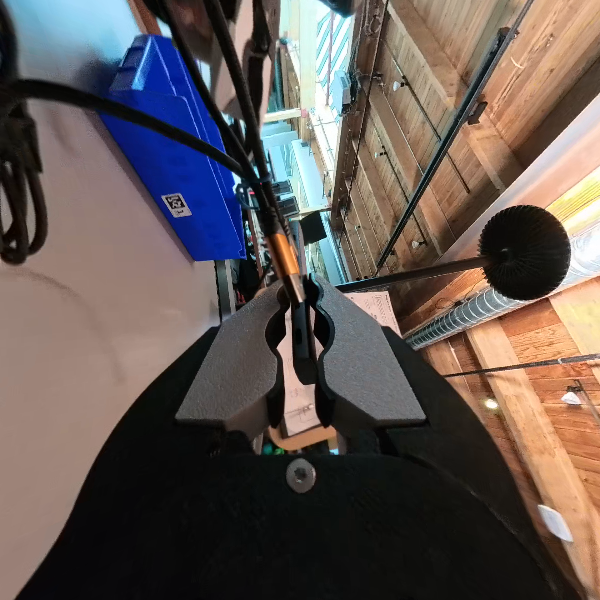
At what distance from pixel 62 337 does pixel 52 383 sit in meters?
0.033

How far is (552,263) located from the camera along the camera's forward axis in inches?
37.28

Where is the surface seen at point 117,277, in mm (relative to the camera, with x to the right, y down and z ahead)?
(-192, -23, 264)

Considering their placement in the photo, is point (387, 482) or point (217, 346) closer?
point (387, 482)

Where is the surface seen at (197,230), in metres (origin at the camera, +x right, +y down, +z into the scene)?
(-0.179, -0.122, 0.442)

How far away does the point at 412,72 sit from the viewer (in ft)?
12.544

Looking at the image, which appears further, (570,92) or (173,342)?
(570,92)

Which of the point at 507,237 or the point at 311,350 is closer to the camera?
the point at 311,350

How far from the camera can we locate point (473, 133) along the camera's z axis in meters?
2.711

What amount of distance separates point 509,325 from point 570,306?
1156 mm

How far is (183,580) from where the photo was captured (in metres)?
0.038

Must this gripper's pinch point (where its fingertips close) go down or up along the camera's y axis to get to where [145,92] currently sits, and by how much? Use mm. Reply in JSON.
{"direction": "up", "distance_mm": 213}

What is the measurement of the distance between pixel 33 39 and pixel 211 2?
25.4cm

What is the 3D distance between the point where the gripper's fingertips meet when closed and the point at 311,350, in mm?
59

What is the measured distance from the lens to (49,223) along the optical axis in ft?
0.650

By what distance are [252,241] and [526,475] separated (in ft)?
14.759

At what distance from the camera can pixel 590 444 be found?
2463 millimetres

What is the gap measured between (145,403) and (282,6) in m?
7.505

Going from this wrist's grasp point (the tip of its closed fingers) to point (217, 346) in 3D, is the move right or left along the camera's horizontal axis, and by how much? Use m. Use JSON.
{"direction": "left", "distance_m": 0.028}

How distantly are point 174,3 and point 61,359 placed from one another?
0.276 metres

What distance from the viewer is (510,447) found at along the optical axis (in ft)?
11.365

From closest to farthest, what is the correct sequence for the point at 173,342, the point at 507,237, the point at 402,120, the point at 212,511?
the point at 212,511
the point at 173,342
the point at 507,237
the point at 402,120

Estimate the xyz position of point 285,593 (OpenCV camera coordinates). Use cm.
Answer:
(-0.2, 4.3, 3.7)

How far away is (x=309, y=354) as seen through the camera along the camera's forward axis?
0.105 m

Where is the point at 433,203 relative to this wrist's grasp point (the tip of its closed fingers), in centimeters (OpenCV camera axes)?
(206.5, -147.3, 373.0)

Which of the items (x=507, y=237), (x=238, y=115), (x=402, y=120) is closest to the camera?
(x=238, y=115)

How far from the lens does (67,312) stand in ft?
0.648
